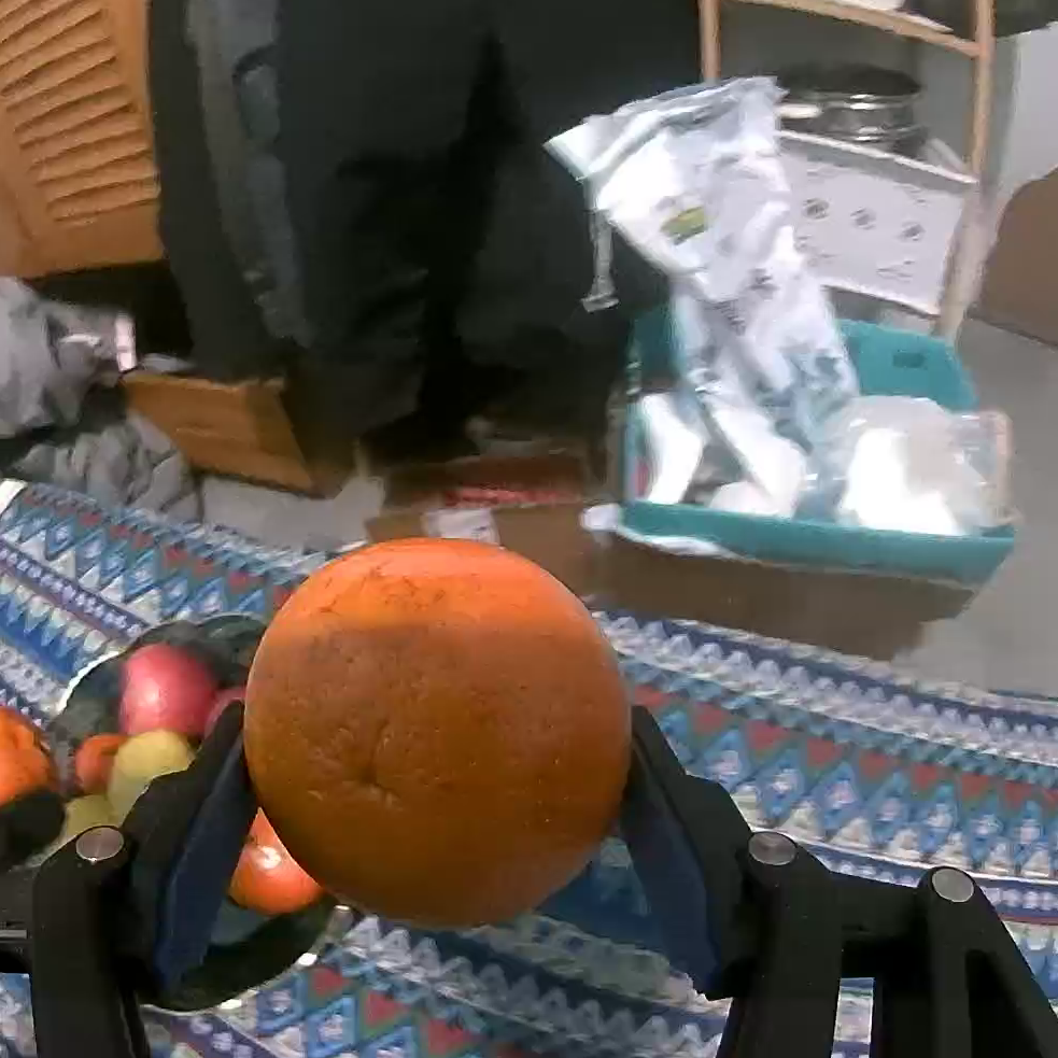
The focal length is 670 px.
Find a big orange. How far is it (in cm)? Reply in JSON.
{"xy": [436, 720], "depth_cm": 8.2}
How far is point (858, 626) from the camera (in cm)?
50.3
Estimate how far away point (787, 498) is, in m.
0.486
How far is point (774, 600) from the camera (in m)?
0.505
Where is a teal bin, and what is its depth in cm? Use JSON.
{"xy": [902, 366], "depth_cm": 54.7}
